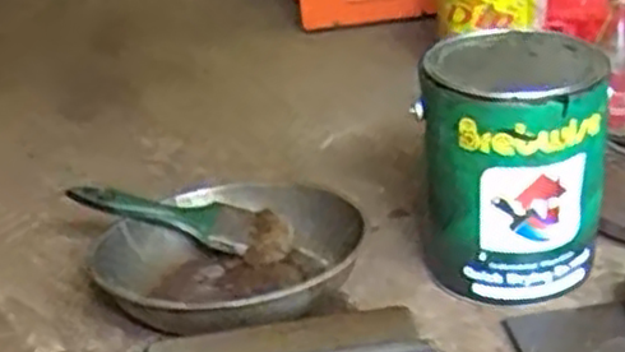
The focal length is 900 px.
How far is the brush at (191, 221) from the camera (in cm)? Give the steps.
Edges: (69, 198), (293, 240)
Actual span across the line of sight ≈ 22.4 cm
Apparent span = √((293 - 69)² + (240 - 198)²) = 228 px
Distance = focal length · actual span / apparent span = 900 · 22.4 / 228 = 88.4 cm
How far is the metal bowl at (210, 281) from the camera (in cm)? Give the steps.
Edges: (87, 273), (365, 230)
Actual span across the line of sight ≈ 26.4 cm
Apparent span = √((365 - 87)² + (273 - 230)²) = 281 px
Distance = focal length · actual span / apparent span = 900 · 26.4 / 281 = 84.6 cm
